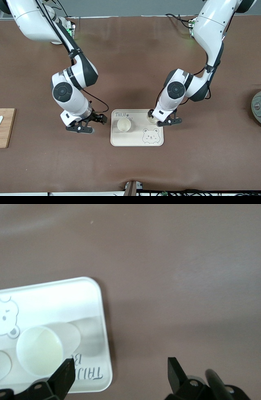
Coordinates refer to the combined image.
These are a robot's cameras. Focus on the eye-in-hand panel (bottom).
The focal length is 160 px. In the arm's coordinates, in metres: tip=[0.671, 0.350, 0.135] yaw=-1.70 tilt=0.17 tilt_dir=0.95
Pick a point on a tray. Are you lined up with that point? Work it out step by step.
Tray: pixel (61, 302)
Where the gripper would land: (135, 331)
Error right in the picture ~ -0.148 m
Error up in the picture ~ 0.056 m
Picture right, in the arm's axes = (cos(yaw), sin(yaw)) = (cos(-1.70), sin(-1.70)) = (-0.129, -0.992)
Picture up, in the arm's axes = (-sin(yaw), cos(yaw)) = (0.992, -0.129)
Move = error right * picture right + error up * picture up = -0.148 * (-0.129, -0.992) + 0.056 * (0.992, -0.129) = (0.075, 0.140) m
Goal = tip + move = (0.671, 0.350) + (0.075, 0.140) = (0.746, 0.490) m
Length of the move = sqrt(0.075**2 + 0.140**2) = 0.159 m
Lined up (within 0.02 m)? 0.159 >= 0.02, so no
